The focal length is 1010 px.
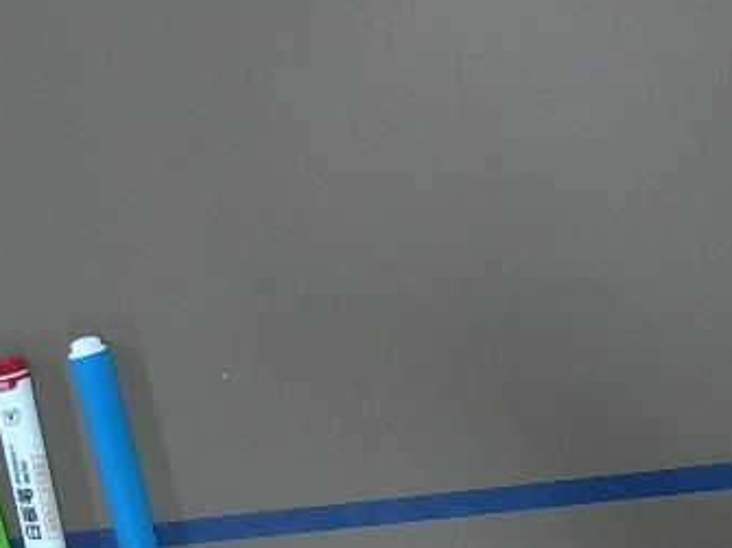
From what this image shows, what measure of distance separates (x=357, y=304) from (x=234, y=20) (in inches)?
4.72

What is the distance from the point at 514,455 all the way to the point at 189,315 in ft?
0.45

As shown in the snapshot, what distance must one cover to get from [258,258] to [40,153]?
9.8 cm

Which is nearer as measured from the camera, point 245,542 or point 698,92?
point 698,92

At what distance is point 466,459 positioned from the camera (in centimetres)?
39.6

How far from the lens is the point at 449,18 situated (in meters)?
0.38

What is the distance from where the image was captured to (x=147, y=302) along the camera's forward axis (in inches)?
15.74

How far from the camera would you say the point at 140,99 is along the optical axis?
1.280 feet

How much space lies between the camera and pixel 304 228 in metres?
0.39

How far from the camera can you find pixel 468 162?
382 millimetres

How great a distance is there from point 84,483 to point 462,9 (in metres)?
0.24

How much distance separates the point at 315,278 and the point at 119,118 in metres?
0.10

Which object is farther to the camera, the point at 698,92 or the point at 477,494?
the point at 477,494

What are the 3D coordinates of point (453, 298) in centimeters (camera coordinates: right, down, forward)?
(3.3, 0.9, 38.9)

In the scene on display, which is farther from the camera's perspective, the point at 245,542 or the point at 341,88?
the point at 245,542

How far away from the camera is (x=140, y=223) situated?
1.300ft

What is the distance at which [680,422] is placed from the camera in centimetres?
38.7

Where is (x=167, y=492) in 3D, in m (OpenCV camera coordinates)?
(-0.079, 0.087, 0.408)

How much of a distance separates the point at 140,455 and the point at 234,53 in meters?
0.16

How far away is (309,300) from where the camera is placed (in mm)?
394

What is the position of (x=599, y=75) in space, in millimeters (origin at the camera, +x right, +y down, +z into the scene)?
(87, -74, 374)
